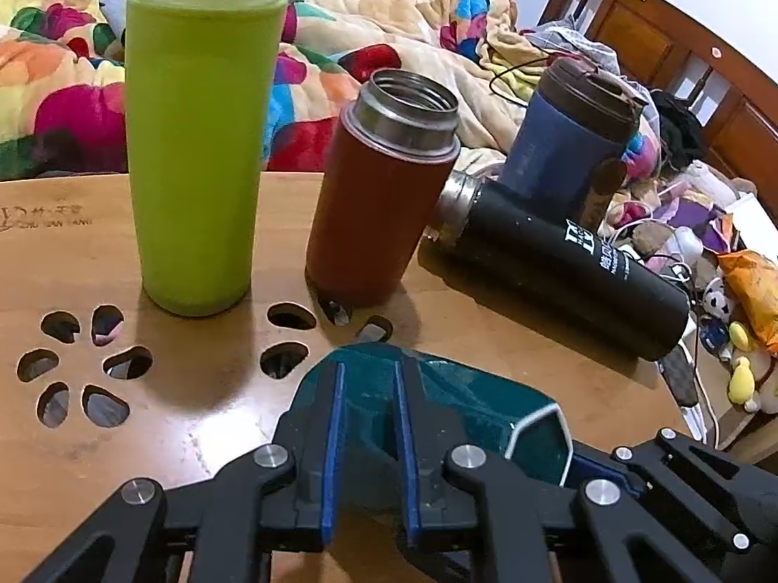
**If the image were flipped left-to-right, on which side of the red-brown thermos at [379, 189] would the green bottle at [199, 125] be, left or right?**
right

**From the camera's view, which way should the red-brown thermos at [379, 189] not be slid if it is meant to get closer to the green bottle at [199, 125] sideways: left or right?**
right

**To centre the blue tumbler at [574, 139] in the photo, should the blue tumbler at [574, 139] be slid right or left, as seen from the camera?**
left

